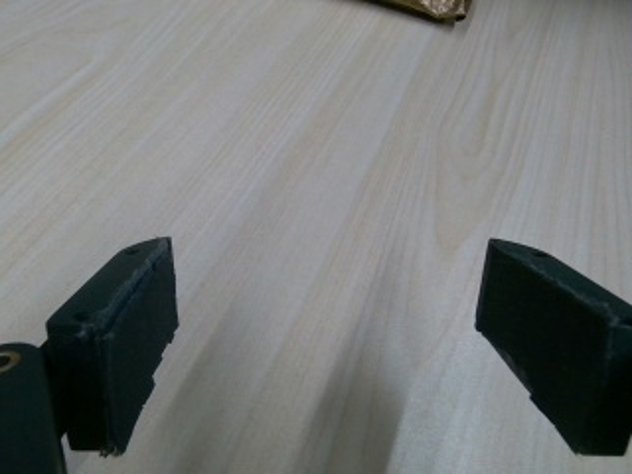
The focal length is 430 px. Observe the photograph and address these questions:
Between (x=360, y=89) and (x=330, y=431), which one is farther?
(x=360, y=89)

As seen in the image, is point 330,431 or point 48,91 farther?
point 48,91

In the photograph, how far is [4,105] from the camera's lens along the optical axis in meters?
0.15

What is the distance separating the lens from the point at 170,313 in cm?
8.9

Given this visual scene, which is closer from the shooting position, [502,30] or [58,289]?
[58,289]

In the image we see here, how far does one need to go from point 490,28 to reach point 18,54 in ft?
0.76

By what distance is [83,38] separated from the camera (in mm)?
181

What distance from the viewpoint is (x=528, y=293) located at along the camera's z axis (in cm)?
8.3

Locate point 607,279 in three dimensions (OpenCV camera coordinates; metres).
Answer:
(0.106, 0.015, 0.161)

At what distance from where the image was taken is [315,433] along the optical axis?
116 millimetres

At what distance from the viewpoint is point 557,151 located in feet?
0.64

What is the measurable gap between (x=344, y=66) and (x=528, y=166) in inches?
3.64

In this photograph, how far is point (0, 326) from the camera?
0.375 feet

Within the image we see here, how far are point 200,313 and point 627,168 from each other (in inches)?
7.60

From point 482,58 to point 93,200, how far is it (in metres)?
0.20

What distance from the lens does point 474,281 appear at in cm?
15.1

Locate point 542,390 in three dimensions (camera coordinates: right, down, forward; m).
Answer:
(0.041, 0.028, 0.079)
